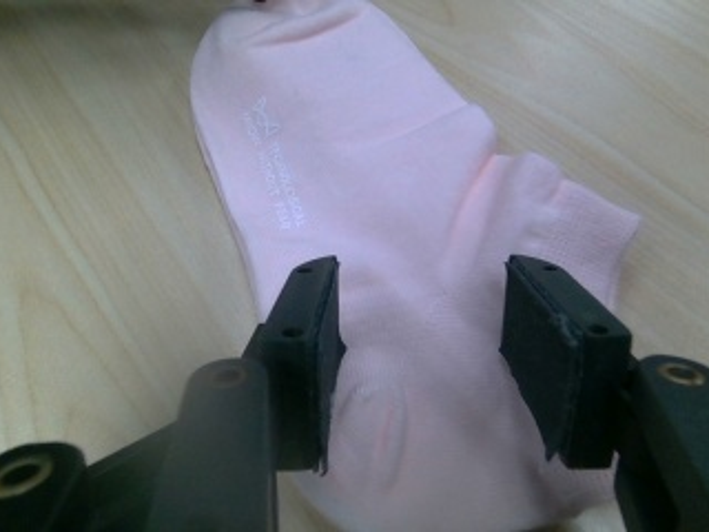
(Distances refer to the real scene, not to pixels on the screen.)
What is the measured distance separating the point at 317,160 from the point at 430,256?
4.8cm

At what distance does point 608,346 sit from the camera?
0.067 m

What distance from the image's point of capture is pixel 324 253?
11.4 cm

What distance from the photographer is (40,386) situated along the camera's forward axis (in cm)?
12.0

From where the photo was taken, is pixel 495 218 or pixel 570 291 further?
pixel 495 218

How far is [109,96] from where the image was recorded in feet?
0.570

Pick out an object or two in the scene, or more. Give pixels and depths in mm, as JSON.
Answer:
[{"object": "sock", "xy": [355, 189], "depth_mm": 128}]

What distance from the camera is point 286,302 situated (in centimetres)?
8.1

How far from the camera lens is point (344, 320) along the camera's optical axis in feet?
0.327

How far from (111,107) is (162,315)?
8.8 cm

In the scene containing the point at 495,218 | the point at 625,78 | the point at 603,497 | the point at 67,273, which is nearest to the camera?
the point at 603,497

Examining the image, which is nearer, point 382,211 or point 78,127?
point 382,211

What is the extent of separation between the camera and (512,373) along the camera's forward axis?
9.0cm

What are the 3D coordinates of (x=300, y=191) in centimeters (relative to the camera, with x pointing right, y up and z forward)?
(-1.4, 2.0, 13.1)

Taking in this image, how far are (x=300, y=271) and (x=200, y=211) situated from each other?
0.063 m

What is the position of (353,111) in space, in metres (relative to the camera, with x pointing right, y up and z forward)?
(0.000, 0.048, 0.149)

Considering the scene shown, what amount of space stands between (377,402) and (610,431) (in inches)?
1.57

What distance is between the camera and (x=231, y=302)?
126mm
